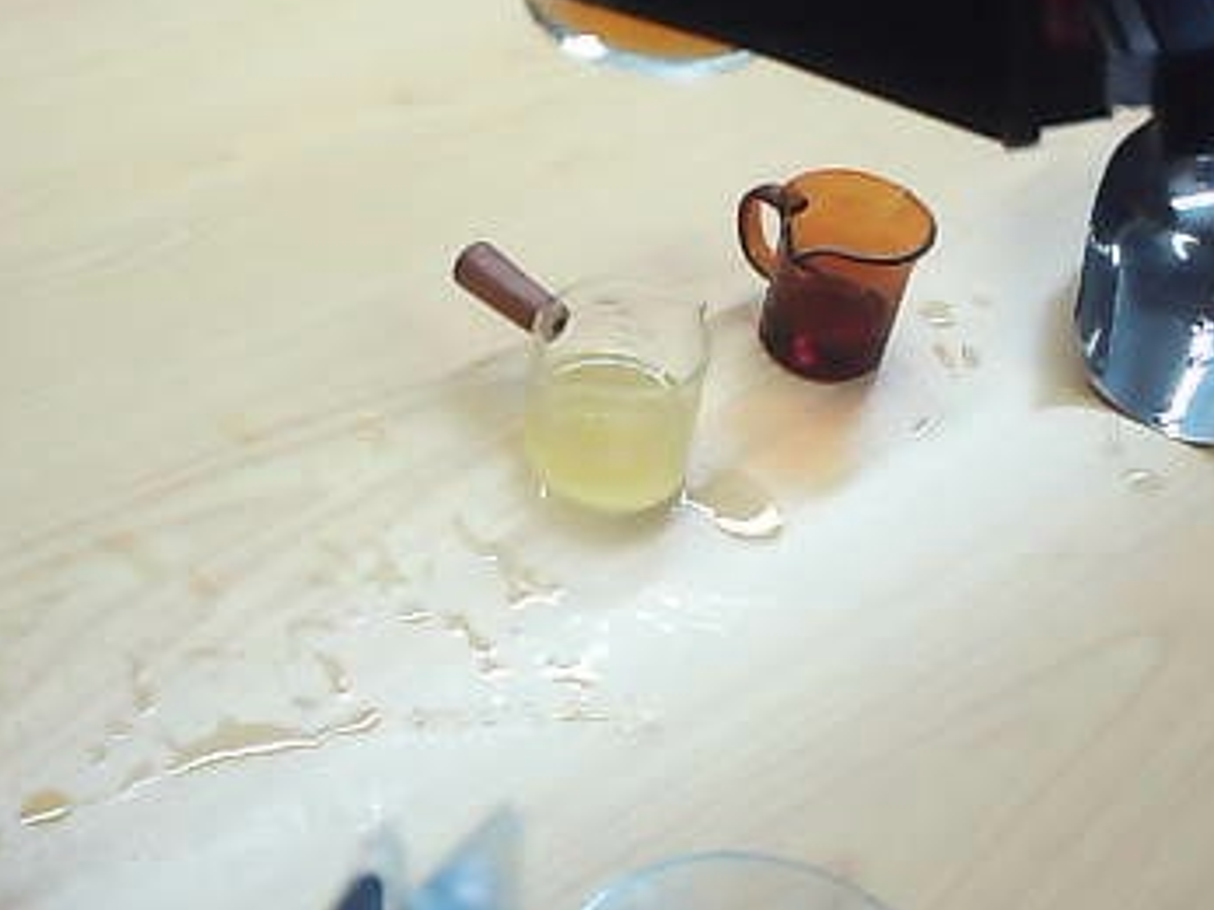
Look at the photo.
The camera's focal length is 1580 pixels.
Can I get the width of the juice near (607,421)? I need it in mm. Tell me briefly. Best guess: 57 mm.
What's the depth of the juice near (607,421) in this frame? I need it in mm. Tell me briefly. The depth is 535 mm.
